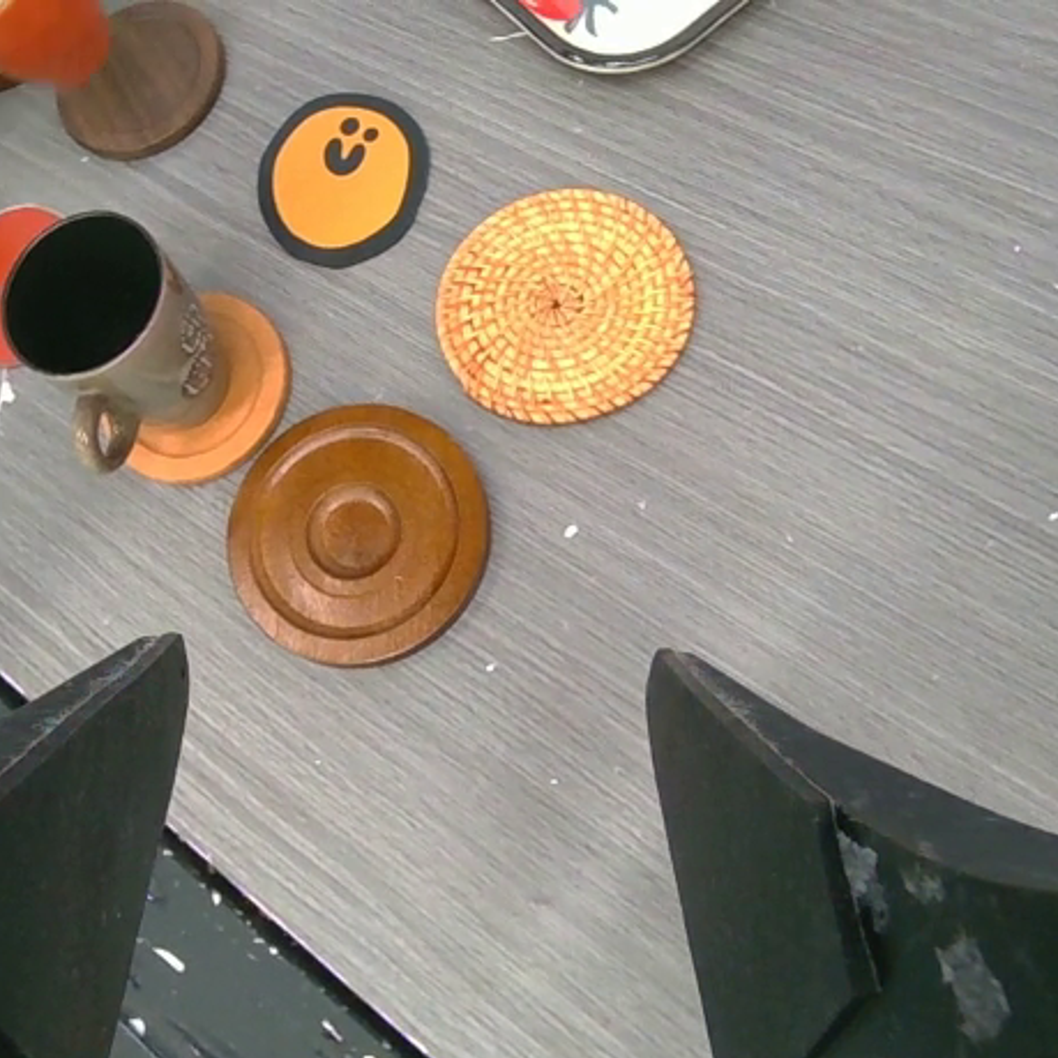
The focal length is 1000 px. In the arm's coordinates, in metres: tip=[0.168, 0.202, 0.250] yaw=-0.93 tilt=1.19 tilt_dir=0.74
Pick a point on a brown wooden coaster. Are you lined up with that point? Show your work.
Brown wooden coaster: pixel (358, 535)
Where the gripper would land, going straight down: (574, 783)
Offset right in the image ≈ -0.082 m
Offset up in the image ≈ 0.100 m
Image right, in the arm's axes = (cos(yaw), sin(yaw)) = (cos(-0.93), sin(-0.93)) = (0.598, -0.802)
Image up, in the arm's axes = (-sin(yaw), cos(yaw)) = (0.802, 0.598)
Move = offset right × image right + offset up × image up = -0.082 × (0.598, -0.802) + 0.100 × (0.802, 0.598) = (0.031, 0.126) m
New position = tip + move = (0.168, 0.202) + (0.031, 0.126) = (0.199, 0.328) m
Length of the move = √(0.031² + 0.126²) = 0.130 m
Lined up (within 0.02 m)? 0.130 ≥ 0.02, so no
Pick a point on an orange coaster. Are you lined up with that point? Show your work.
Orange coaster: pixel (568, 282)
Where the gripper would land, going straight down: (574, 783)
Offset right in the image ≈ 0.007 m
Offset up in the image ≈ 0.204 m
Image right, in the arm's axes = (cos(yaw), sin(yaw)) = (cos(-0.93), sin(-0.93)) = (0.598, -0.802)
Image up, in the arm's axes = (-sin(yaw), cos(yaw)) = (0.802, 0.598)
Move = offset right × image right + offset up × image up = 0.007 × (0.598, -0.802) + 0.204 × (0.802, 0.598) = (0.168, 0.116) m
New position = tip + move = (0.168, 0.202) + (0.168, 0.116) = (0.336, 0.318) m
Length of the move = √(0.168² + 0.116²) = 0.204 m
Lined up (within 0.02 m)? 0.204 ≥ 0.02, so no
